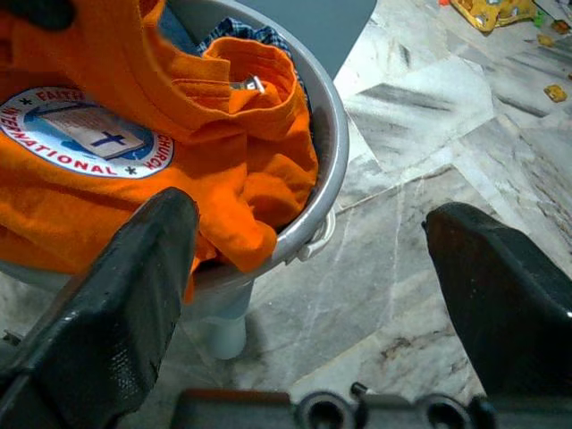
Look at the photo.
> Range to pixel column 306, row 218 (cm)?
26.2 cm
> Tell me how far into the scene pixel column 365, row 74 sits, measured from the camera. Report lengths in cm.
120.0 cm
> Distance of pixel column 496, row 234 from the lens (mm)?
75 mm
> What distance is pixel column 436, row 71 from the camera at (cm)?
128.5 cm
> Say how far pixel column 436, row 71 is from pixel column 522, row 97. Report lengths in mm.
337 mm
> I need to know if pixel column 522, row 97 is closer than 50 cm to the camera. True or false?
False
